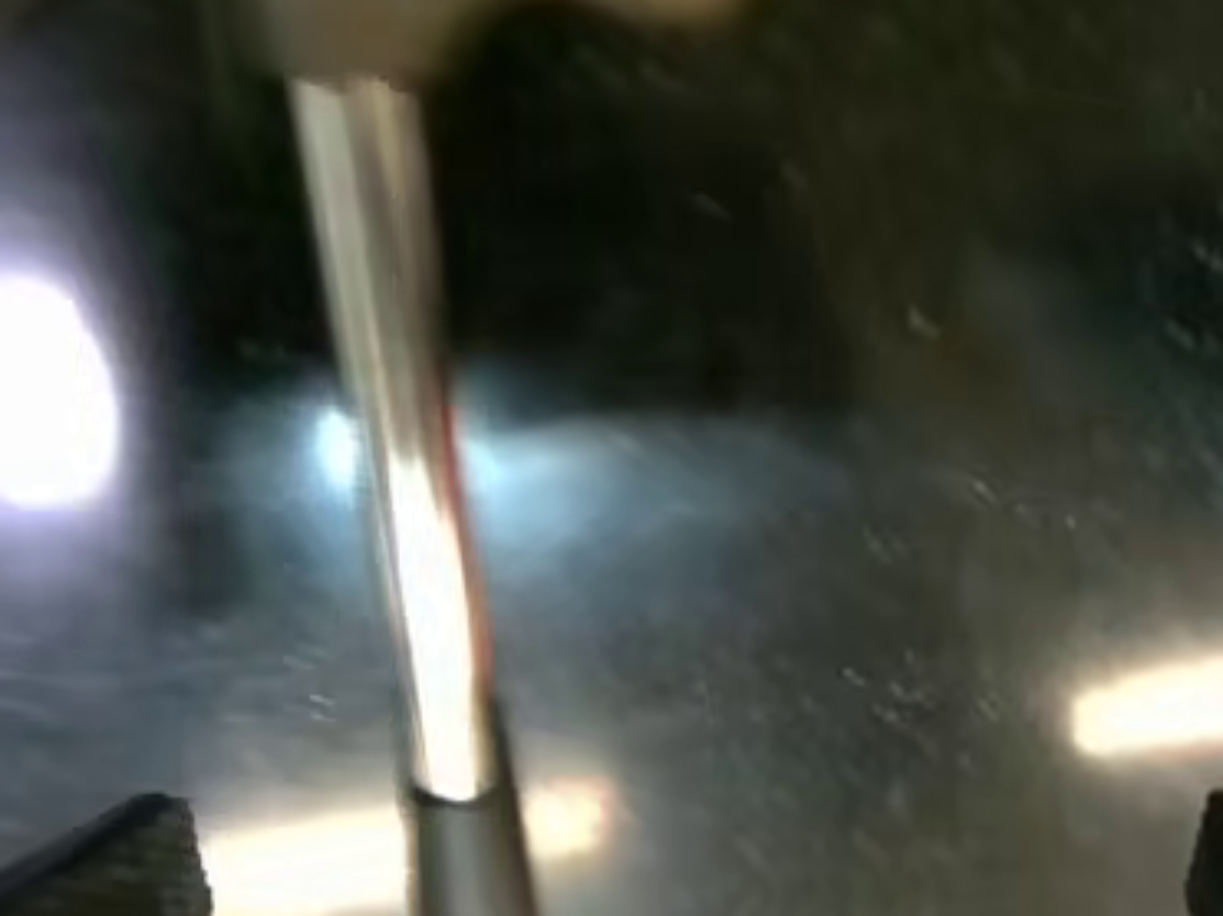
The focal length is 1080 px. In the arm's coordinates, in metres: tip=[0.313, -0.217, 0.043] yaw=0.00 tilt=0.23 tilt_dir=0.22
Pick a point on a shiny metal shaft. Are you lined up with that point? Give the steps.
Shiny metal shaft: pixel (357, 120)
Where the gripper would land: (638, 602)
Offset right in the picture ≈ -0.026 m
Offset up in the picture ≈ 0.057 m
Picture right, in the arm's axes = (cos(yaw), sin(yaw)) = (cos(0.00), sin(0.00)) = (1.000, 0.000)
Picture up, in the arm's axes = (-sin(yaw), cos(yaw)) = (0.000, 1.000)
Move = offset right · picture right + offset up · picture up = -0.026 · (1.000, 0.000) + 0.057 · (0.000, 1.000) = (-0.026, 0.057) m
New position = tip + move = (0.313, -0.217) + (-0.026, 0.057) = (0.287, -0.160) m
Distance to move = √((-0.026)² + 0.057²) = 0.063 m
Lined up (within 0.02 m)? 0.063 ≥ 0.02, so no
